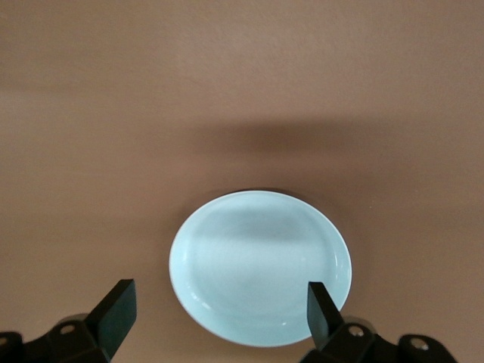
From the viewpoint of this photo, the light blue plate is 31.4 centimetres away.
